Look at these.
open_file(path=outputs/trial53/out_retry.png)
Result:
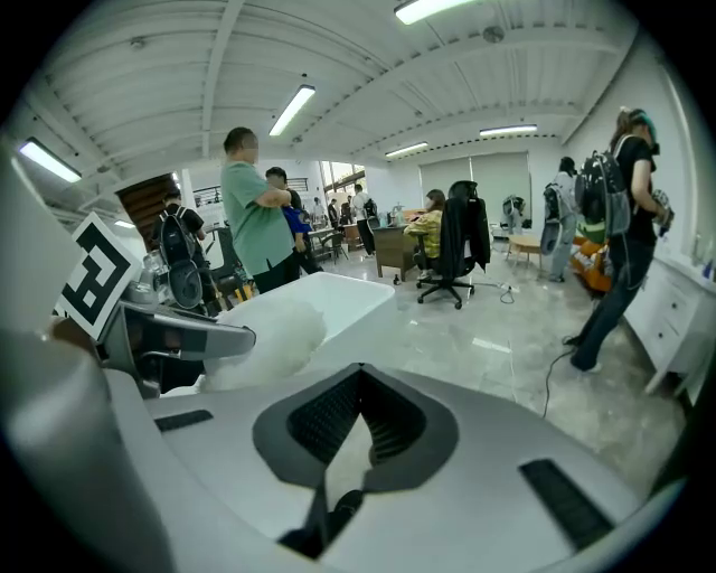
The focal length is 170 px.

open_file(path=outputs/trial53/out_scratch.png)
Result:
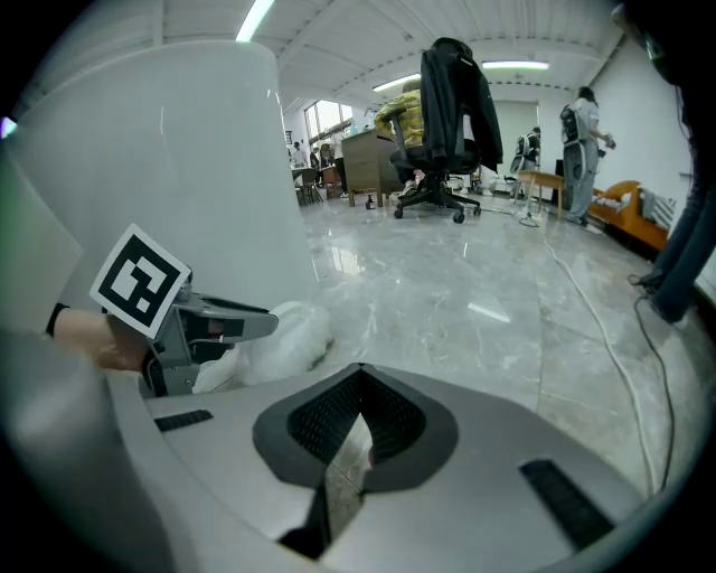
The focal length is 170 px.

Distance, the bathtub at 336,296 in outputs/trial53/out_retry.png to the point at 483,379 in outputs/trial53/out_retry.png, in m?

1.04

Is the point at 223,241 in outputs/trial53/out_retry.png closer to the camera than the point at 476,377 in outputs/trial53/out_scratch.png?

nope

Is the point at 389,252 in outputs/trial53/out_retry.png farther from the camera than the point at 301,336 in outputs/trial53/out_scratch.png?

yep

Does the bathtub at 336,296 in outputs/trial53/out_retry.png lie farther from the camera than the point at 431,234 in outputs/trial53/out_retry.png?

nope

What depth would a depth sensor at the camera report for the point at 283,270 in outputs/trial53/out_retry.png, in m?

1.14

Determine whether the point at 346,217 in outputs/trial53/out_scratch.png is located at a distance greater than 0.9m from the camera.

yep

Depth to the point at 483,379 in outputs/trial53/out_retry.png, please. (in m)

0.75

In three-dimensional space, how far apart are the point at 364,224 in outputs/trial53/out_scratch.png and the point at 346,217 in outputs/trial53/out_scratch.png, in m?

0.34

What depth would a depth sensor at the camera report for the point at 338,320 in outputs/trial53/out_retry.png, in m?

1.13

